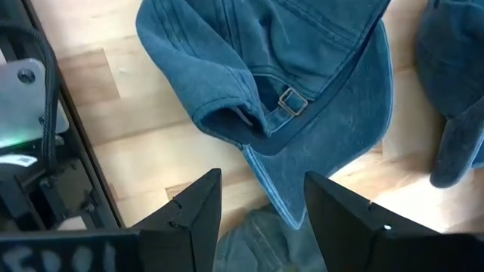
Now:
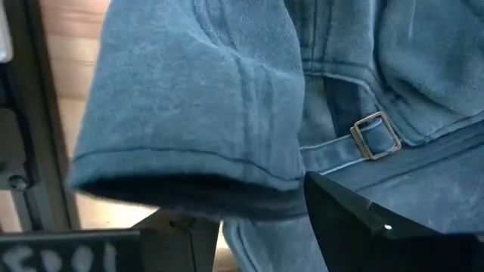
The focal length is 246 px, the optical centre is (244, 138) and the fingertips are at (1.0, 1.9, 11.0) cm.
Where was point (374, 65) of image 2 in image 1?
[274, 63]
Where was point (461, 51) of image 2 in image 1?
[313, 44]
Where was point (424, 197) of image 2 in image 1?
[329, 127]
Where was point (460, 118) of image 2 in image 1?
[328, 77]
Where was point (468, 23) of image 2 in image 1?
[311, 30]
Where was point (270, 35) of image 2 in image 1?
[224, 56]
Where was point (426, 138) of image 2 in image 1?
[317, 94]
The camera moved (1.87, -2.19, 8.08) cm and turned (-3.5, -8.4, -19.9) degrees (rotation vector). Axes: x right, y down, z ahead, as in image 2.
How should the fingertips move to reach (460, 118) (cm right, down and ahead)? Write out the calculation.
Same point in image 1: (328, 77)
Lens distortion: small
Without the rotation = (328, 77) rotated by (3.5, 8.4, 19.9) degrees = (392, 98)
Disparity in x = 392 - 460 = -68 px
Pixels from centre = 392 - 244 = 148 px
Depth = (focal length * move right - pixels from centre * move ahead) / disparity = (246 * 1.87 - 148 * 8.08) / (-68) = (460.02 - 1195.84) / (-68) = -735.82 / (-68) = 10.8 cm
Right of the camera ≈ 9.7 cm
Down from the camera ≈ -0.9 cm
Offset = (right, down, depth) - fingertips = (9.7, -0.9, 10.8) - (1.0, 1.9, 11.0) = (8.7, -2.8, -0.2) cm
Between the fingers? no
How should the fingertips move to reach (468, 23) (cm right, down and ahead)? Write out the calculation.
Same point in image 1: (311, 30)
Lens distortion: small
Without the rotation = (311, 30) rotated by (3.5, 8.4, 19.9) degrees = (393, 43)
Disparity in x = 393 - 468 = -75 px
Pixels from centre = 393 - 244 = 149 px
Depth = (focal length * move right - pixels from centre * move ahead) / disparity = (246 * 1.87 - 149 * 8.08) / (-75) = (460.02 - 1203.92) / (-75) = -743.9 / (-75) = 9.9 cm
Right of the camera = (x - centre x) * depth / focal length = (468 - 244) * 9.9 / 246 = 9.0 cm
Down from the camera = (y - centre y) * depth / focal length = (23 - 138) * 9.9 / 246 = -4.6 cm
Offset = (right, down, depth) - fingertips = (9.0, -4.6, 9.9) - (1.0, 1.9, 11.0) = (8.0, -6.5, -1.1) cm
Between the fingers? no
